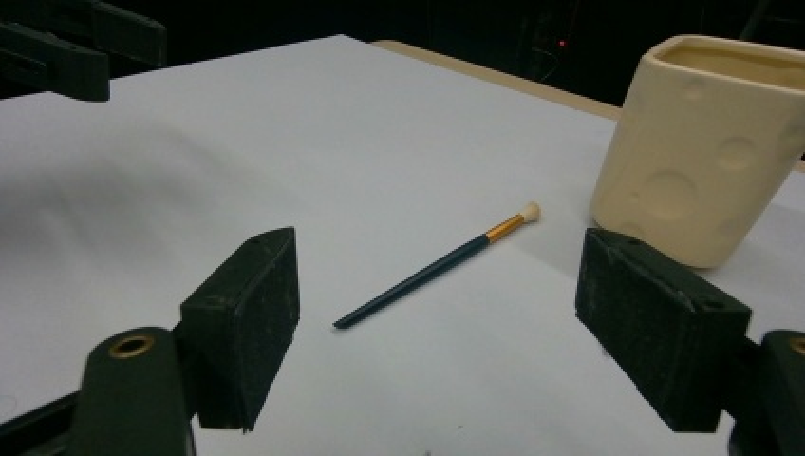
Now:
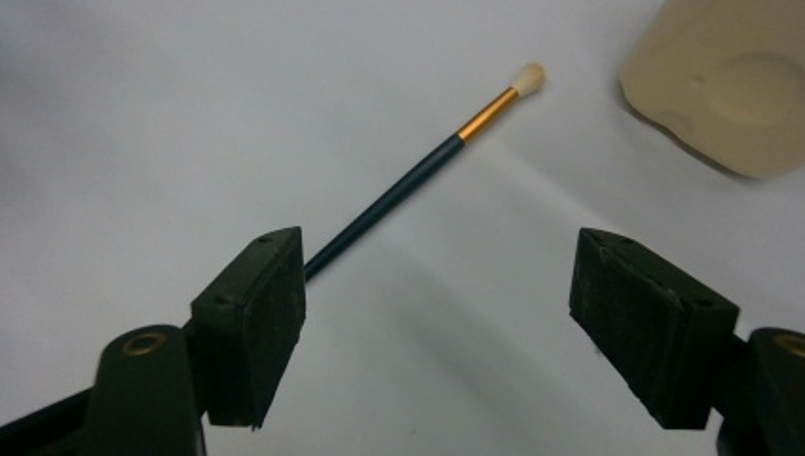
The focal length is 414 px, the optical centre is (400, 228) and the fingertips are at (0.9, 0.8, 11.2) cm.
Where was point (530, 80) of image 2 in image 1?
[532, 211]
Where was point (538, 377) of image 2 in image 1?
[557, 385]
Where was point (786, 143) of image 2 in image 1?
[702, 228]
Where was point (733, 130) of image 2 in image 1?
[669, 226]
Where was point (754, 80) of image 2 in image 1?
[665, 188]
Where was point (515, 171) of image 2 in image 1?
[526, 260]
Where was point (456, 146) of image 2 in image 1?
[484, 240]
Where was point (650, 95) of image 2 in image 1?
[611, 214]
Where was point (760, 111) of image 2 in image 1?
[677, 208]
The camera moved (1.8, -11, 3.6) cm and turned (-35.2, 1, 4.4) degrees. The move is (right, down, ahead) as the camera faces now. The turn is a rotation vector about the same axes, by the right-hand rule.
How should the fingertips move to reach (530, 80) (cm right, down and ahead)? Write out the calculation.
Match in image 1: (532, 211)
Lens distortion: small
With the camera's turn undone = (532, 211) rotated by (35.2, -1, -4.4) degrees = (544, -103)
Parallax in y = -103 − 80 = -183 px
Pixels from centre = -103 − 228 = -331 px
Depth = (focal length × move down − pixels from centre × move ahead) / parallax = (414 × (-11) − (-331) × 3.6) / (-183) = (-4554 − (-1191.6)) / (-183) = -3362.4 / (-183) = 18.4 cm
Right of the camera = (x − centre x) × depth / focal length = (530 − 400) × 18.4 / 414 = 5.8 cm
Down from the camera = (y − centre y) × depth / focal length = (80 − 228) × 18.4 / 414 = -6.6 cm
Offset = (right, down, depth) − fingertips = (5.8, -6.6, 18.4) − (0.9, 0.8, 11.2) = (4.9, -7.4, 7.2) cm
Between the fingers? no
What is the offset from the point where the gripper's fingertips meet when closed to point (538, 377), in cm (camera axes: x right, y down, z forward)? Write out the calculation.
Match in image 1: (557, 385)
Lens distortion: small
With the camera's turn undone = (557, 385) rotated by (35.2, -1, -4.4) degrees = (546, 110)
Parallax in y = 110 − 377 = -267 px
Pixels from centre = 110 − 228 = -118 px
Depth = (focal length × move down − pixels from centre × move ahead) / parallax = (414 × (-11) − (-118) × 3.6) / (-267) = (-4554 − (-424.8)) / (-267) = -4129.2 / (-267) = 15.5 cm
Right of the camera = (x − centre x) × depth / focal length = (538 − 400) × 15.5 / 414 = 5.2 cm
Down from the camera = (y − centre y) × depth / focal length = (377 − 228) × 15.5 / 414 = 5.6 cm
Offset = (right, down, depth) − fingertips = (5.2, 5.6, 15.5) − (0.9, 0.8, 11.2) = (4.3, 4.8, 4.3) cm
Between the fingers? no
